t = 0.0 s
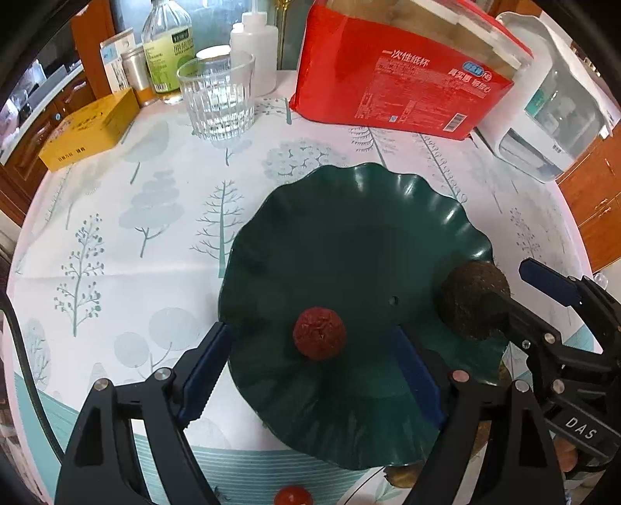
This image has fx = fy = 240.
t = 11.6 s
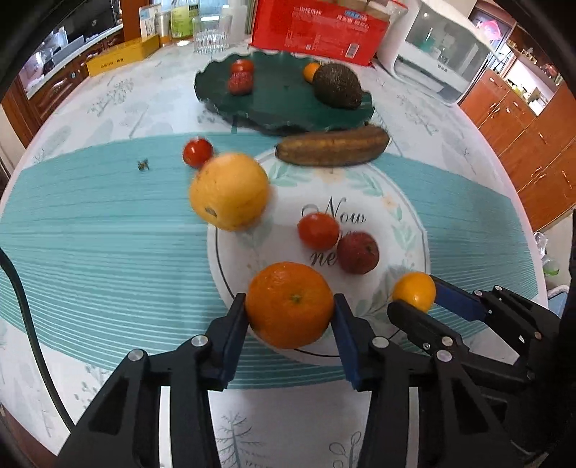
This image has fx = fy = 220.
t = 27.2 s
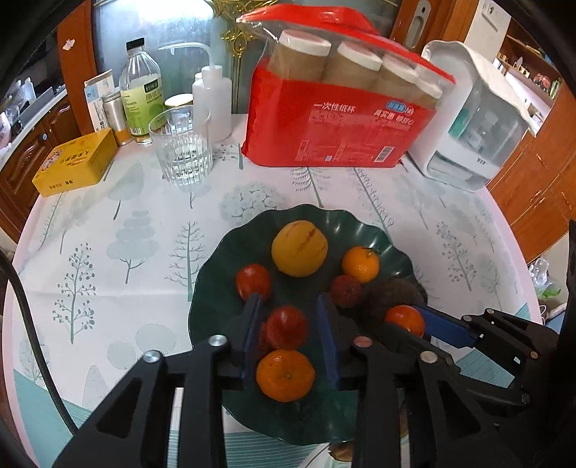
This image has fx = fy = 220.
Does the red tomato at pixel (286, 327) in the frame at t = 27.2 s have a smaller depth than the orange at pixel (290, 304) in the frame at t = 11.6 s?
no
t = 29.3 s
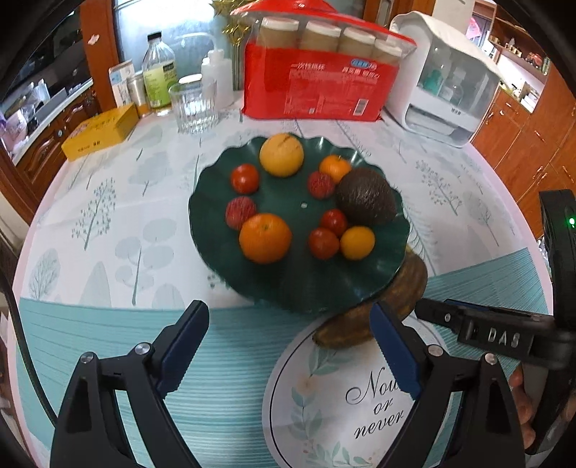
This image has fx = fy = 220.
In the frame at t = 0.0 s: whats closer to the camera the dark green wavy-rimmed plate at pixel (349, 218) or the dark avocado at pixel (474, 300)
dark avocado
